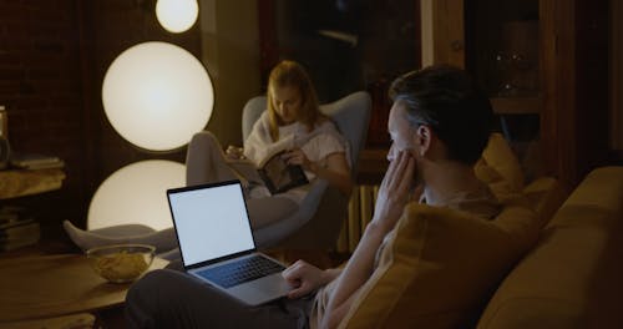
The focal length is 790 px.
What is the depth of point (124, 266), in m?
2.012
